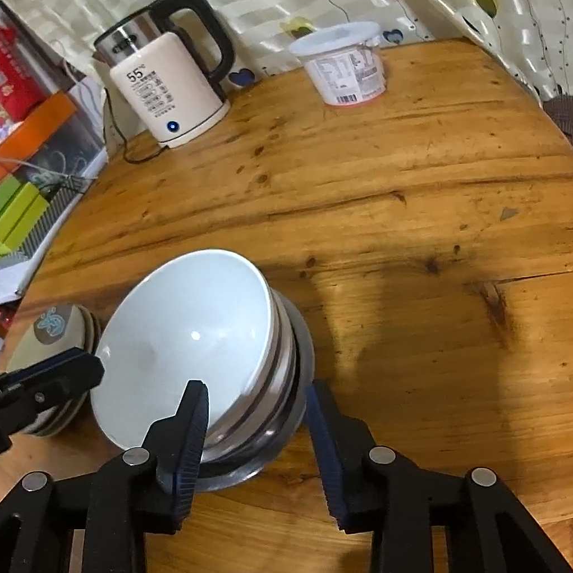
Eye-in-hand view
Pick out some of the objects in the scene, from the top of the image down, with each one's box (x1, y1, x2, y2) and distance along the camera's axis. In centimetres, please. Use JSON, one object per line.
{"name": "white plastic tub", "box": [288, 21, 386, 107], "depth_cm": 30.9}
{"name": "white bowl", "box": [91, 250, 279, 449], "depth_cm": 19.8}
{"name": "white bowl", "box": [202, 295, 295, 463], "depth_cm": 14.2}

